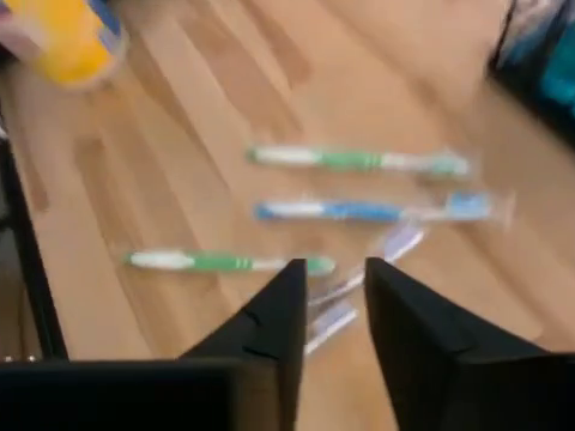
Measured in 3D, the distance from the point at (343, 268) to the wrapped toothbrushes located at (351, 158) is 9.3 cm.
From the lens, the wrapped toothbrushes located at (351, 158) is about 32.4 cm away.
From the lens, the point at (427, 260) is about 28.1 cm away.
